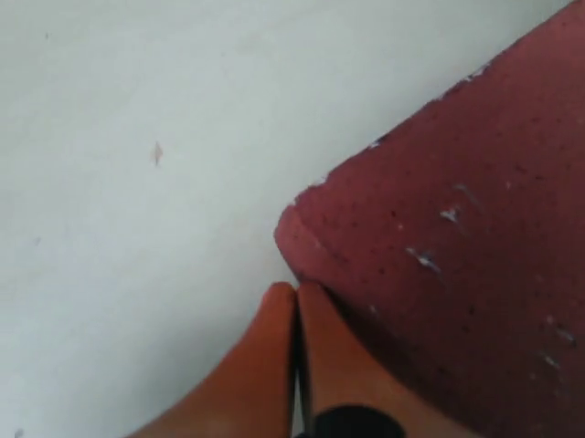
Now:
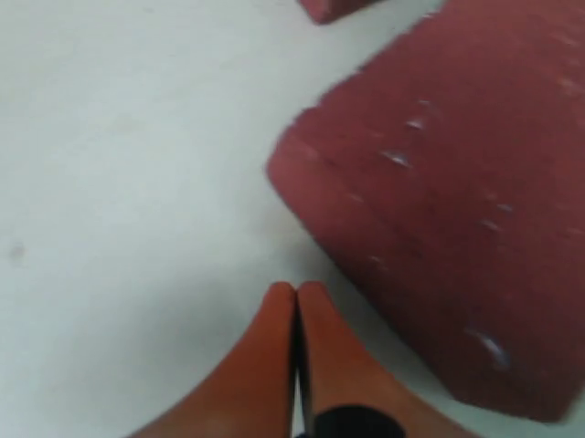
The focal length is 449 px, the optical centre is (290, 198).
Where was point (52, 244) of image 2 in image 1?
[198, 153]
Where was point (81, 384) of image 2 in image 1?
[218, 284]
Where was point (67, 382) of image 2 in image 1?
[205, 280]
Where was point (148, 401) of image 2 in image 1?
hidden
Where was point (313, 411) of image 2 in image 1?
on the gripper
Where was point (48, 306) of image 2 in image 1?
[192, 209]
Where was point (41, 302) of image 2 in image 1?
[186, 204]
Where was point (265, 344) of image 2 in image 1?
on the gripper
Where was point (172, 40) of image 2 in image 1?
out of view
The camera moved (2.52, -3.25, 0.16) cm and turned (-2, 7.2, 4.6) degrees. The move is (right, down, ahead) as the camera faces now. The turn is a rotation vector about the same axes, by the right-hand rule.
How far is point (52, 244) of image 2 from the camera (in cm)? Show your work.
Same point in image 1: (198, 153)
Lens distortion: small
With the camera's turn undone = (198, 153) rotated by (2, -7.2, -4.6) degrees = (133, 145)
Parallax in y = 145 − 244 = -99 px
Pixels from centre = 145 − 198 = -53 px
Depth = (focal length × move down − pixels from centre × move ahead) / parallax = (449 × (-3.25) − (-53) × 0.16) / (-99) = (-1459.25 − (-8.48)) / (-99) = -1450.77 / (-99) = 14.7 cm
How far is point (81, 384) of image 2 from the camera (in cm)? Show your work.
Same point in image 1: (218, 284)
Lens distortion: small
With the camera's turn undone = (218, 284) rotated by (2, -7.2, -4.6) degrees = (166, 278)
Parallax in y = 278 − 384 = -106 px
Pixels from centre = 278 − 198 = 80 px
Depth = (focal length × move down − pixels from centre × move ahead) / parallax = (449 × (-3.25) − 80 × 0.16) / (-106) = (-1459.25 − 12.8) / (-106) = -1472.05 / (-106) = 13.9 cm
